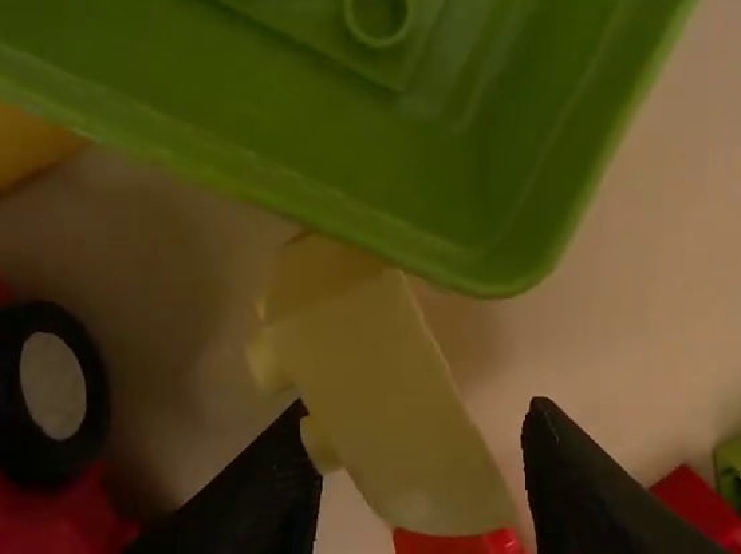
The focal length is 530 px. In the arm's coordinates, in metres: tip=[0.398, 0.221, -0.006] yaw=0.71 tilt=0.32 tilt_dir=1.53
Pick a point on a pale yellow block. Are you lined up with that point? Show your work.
Pale yellow block: pixel (379, 394)
Going straight down, the gripper lands at: (421, 427)
Gap right in the image ≈ -0.010 m
Gap up in the image ≈ 0.019 m
Image right, in the arm's axes = (cos(yaw), sin(yaw)) = (cos(0.71), sin(0.71)) = (0.758, 0.652)
Image up, in the arm's axes = (-sin(yaw), cos(yaw)) = (-0.652, 0.758)
Move = gap right · image right + gap up · image up = -0.010 · (0.758, 0.652) + 0.019 · (-0.652, 0.758) = (-0.020, 0.008) m
Goal = tip + move = (0.398, 0.221) + (-0.020, 0.008) = (0.378, 0.229) m
Length of the move = √((-0.020)² + 0.008²) = 0.022 m
Lined up (within 0.02 m)? 0.022 ≥ 0.02, so no
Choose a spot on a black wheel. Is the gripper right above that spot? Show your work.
Black wheel: pixel (51, 388)
Going straight down, the gripper lands at: (421, 427)
Gap right in the image ≈ -0.057 m
Gap up in the image ≈ 0.015 m
Image right, in the arm's axes = (cos(yaw), sin(yaw)) = (cos(0.71), sin(0.71)) = (0.758, 0.652)
Image up, in the arm's axes = (-sin(yaw), cos(yaw)) = (-0.652, 0.758)
Move = gap right · image right + gap up · image up = -0.057 · (0.758, 0.652) + 0.015 · (-0.652, 0.758) = (-0.053, -0.026) m
Goal = tip + move = (0.398, 0.221) + (-0.053, -0.026) = (0.345, 0.195) m
Length of the move = √((-0.053)² + (-0.026)²) = 0.059 m
Lined up (within 0.02 m)? 0.059 ≥ 0.02, so no
